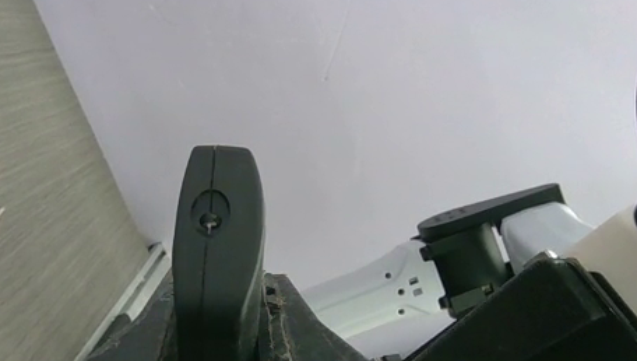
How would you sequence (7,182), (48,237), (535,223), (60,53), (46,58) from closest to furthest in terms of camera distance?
(535,223) < (7,182) < (48,237) < (46,58) < (60,53)

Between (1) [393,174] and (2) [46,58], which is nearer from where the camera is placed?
(2) [46,58]

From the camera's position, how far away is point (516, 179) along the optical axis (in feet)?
2.745

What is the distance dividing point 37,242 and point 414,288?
353 millimetres

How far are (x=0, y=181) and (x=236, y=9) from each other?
0.382 meters

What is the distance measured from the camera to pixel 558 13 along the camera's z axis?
789 mm

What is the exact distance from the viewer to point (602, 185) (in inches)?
33.17

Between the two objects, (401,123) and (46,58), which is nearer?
(46,58)

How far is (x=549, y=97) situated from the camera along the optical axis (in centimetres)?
81.3

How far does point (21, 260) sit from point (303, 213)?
0.409m

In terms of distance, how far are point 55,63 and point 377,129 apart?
0.424m

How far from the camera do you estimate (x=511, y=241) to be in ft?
1.636

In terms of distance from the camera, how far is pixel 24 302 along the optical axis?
0.497 metres

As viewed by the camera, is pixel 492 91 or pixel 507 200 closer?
pixel 507 200

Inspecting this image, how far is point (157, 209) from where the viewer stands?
2.732 ft

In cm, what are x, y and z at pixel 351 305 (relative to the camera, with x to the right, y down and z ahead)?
(2.7, 10.8, 52.4)

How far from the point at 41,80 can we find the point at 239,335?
68.1 centimetres

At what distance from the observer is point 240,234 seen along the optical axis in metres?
0.092

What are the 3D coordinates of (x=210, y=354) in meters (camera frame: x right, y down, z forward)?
(-0.016, 0.026, 0.089)

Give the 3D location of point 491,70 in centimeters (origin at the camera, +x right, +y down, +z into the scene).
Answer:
(21.5, -13.8, 80.4)

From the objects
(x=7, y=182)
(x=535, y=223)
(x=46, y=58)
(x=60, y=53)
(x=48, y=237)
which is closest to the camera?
(x=535, y=223)

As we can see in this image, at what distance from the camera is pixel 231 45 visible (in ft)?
2.576

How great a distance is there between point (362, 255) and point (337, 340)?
0.764m
